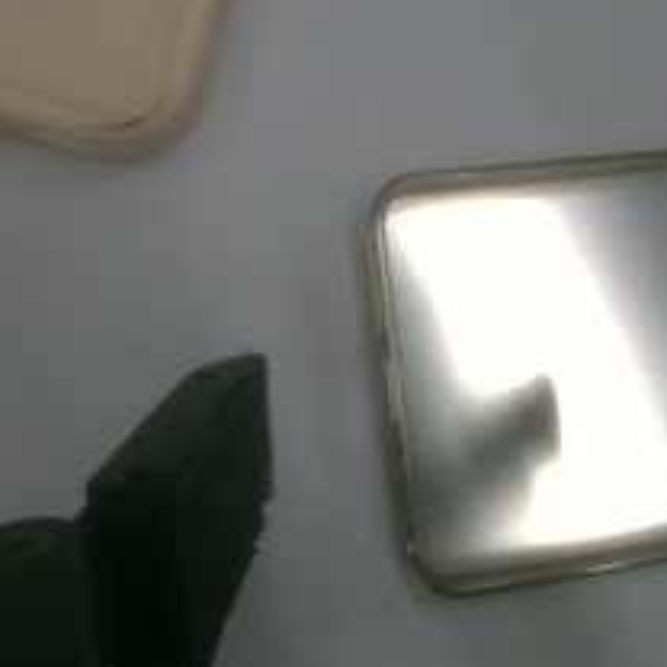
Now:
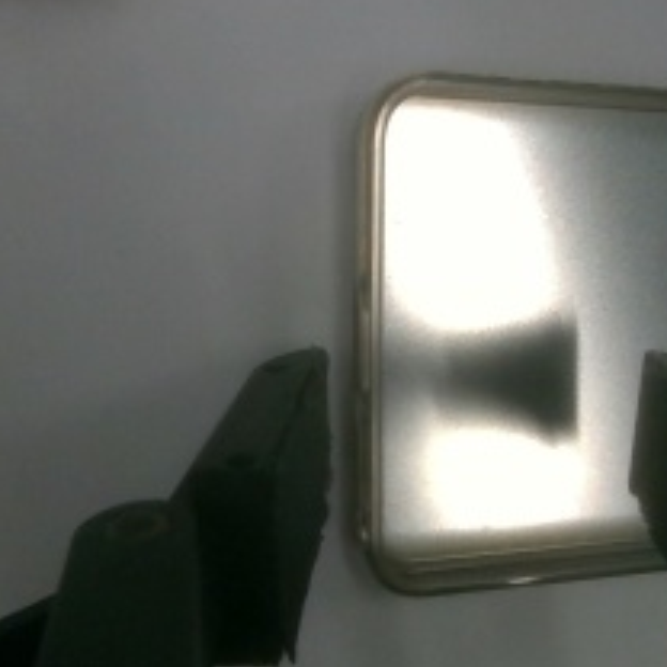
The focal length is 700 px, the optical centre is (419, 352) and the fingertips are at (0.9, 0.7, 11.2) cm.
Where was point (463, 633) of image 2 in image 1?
[514, 633]
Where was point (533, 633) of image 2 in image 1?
[572, 631]
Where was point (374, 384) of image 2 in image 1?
[402, 415]
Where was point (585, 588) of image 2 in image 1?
[620, 580]
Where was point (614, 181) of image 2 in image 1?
[585, 233]
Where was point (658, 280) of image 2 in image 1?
[637, 307]
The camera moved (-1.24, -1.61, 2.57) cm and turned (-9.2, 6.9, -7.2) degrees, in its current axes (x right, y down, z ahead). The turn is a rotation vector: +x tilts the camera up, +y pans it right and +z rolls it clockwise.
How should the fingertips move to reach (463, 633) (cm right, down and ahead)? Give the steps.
Same point in image 1: (514, 633)
Lens distortion: small
Corrected for the turn = (514, 633) rotated by (9.2, -6.9, 7.2) degrees = (400, 512)
Shift in y = 512 - 633 = -121 px
Pixels from centre = 512 - 352 = 160 px
Depth = (focal length * move down - pixels from centre * move ahead) / shift = (700 * (-1.61) - 160 * 2.57) / (-121) = (-1127 - 411.2) / (-121) = -1538.2 / (-121) = 12.7 cm
Right of the camera = (x - centre x) * depth / focal length = (463 - 419) * 12.7 / 700 = 0.8 cm
Down from the camera = (y - centre y) * depth / focal length = (633 - 352) * 12.7 / 700 = 5.1 cm
From the fingertips = (right, down, depth) - fingertips = (0.8, 5.1, 12.7) - (0.9, 0.7, 11.2) = (-0.1, 4.4, 1.5) cm
Between the fingers? no
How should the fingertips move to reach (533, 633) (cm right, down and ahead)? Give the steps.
Same point in image 1: (572, 631)
Lens distortion: small
Corrected for the turn = (572, 631) rotated by (9.2, -6.9, 7.2) degrees = (453, 515)
Shift in y = 515 - 633 = -118 px
Pixels from centre = 515 - 352 = 163 px
Depth = (focal length * move down - pixels from centre * move ahead) / shift = (700 * (-1.61) - 163 * 2.57) / (-118) = (-1127 - 418.91) / (-118) = -1545.91 / (-118) = 13.1 cm
Right of the camera = (x - centre x) * depth / focal length = (533 - 419) * 13.1 / 700 = 2.1 cm
Down from the camera = (y - centre y) * depth / focal length = (633 - 352) * 13.1 / 700 = 5.3 cm
From the fingertips = (right, down, depth) - fingertips = (2.1, 5.3, 13.1) - (0.9, 0.7, 11.2) = (1.2, 4.6, 1.9) cm
Between the fingers? no
